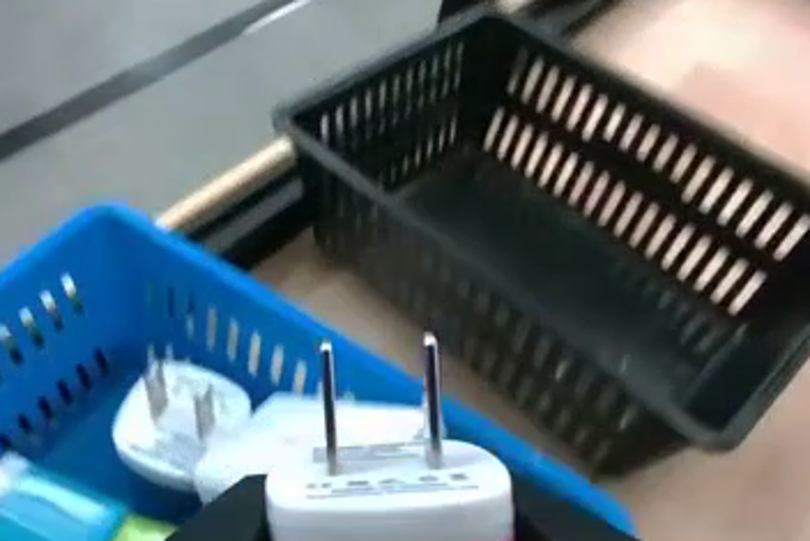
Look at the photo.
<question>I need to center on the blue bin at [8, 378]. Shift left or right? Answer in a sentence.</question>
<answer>That's left.</answer>
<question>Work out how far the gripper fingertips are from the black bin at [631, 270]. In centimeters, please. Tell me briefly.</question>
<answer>Approximately 19 cm.</answer>
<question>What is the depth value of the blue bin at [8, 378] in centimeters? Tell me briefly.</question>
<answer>Estimated at 18 cm.</answer>
